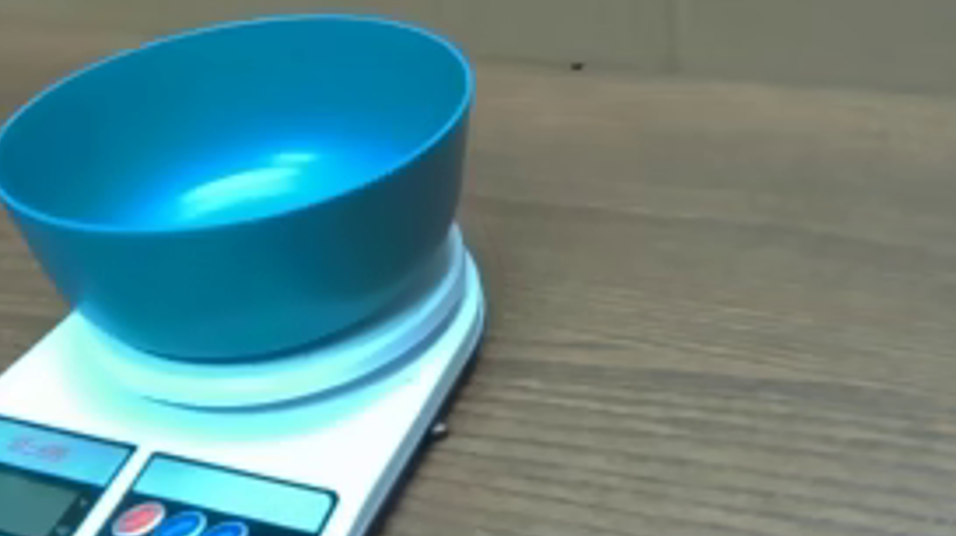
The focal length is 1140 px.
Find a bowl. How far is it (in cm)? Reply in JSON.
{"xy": [222, 173], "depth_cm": 47.0}
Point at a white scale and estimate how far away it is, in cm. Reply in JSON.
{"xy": [152, 492], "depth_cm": 34.6}
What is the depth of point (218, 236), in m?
0.327
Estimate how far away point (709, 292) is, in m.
0.451
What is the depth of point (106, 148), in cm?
44.6
